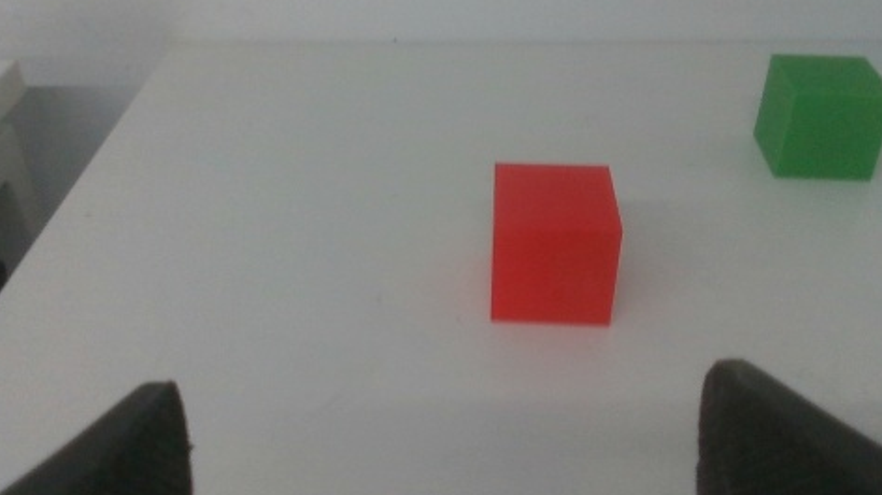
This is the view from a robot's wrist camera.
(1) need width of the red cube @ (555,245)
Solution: Looks like 5.2 cm.
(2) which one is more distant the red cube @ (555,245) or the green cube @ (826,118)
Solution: I think the green cube.
